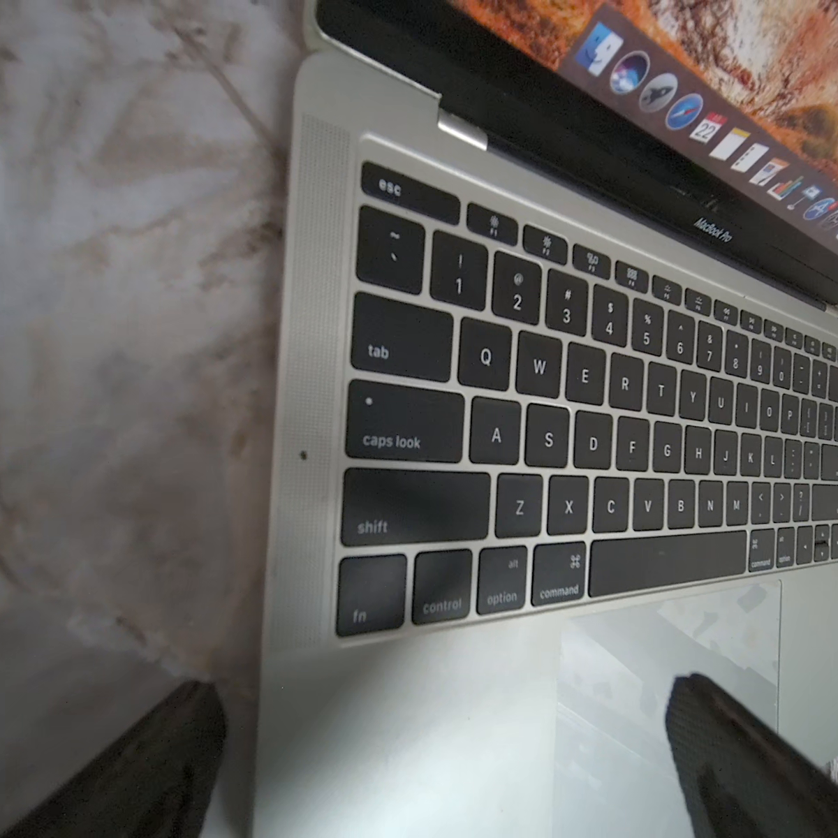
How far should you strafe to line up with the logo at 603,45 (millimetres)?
37 to the right
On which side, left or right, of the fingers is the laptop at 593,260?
right
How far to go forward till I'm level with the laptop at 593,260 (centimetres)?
8.6
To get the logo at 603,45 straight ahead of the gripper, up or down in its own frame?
up
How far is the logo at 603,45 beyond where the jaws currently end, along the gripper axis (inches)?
2.9
